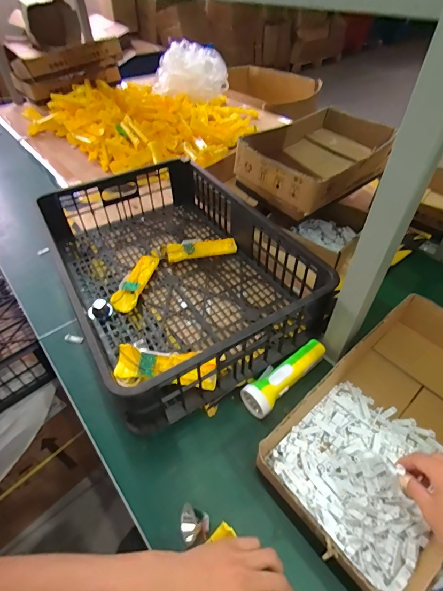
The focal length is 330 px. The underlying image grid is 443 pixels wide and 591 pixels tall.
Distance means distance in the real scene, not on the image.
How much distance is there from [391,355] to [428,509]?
0.29 metres

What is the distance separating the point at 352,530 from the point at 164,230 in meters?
0.74

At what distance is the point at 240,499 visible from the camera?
45.5cm

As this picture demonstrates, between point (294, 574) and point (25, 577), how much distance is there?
0.31 metres

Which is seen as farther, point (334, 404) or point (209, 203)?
point (209, 203)

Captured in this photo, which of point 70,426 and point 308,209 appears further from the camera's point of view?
point 70,426

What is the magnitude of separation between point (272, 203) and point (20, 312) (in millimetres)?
679

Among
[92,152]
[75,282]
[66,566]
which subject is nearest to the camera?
[66,566]

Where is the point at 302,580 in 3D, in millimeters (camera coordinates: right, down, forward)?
(99, 348, 400)

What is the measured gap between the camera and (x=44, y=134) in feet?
4.45

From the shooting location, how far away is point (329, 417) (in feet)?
1.69

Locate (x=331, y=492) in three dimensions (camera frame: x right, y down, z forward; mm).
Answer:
(147, 264, 437)

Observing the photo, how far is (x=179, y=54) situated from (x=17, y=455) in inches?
63.46

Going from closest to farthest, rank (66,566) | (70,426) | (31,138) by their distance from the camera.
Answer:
1. (66,566)
2. (70,426)
3. (31,138)

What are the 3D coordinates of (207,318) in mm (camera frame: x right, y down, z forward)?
(-29, 47, 655)

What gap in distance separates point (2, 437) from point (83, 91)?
4.458ft

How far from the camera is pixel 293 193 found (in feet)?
2.13

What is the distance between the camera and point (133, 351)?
1.749 feet

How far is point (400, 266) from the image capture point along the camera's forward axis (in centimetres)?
81.4

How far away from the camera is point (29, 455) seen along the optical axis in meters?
0.88

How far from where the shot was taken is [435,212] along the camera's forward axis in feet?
2.66

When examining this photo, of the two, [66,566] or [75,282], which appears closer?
[66,566]

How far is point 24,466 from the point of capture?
0.89 meters
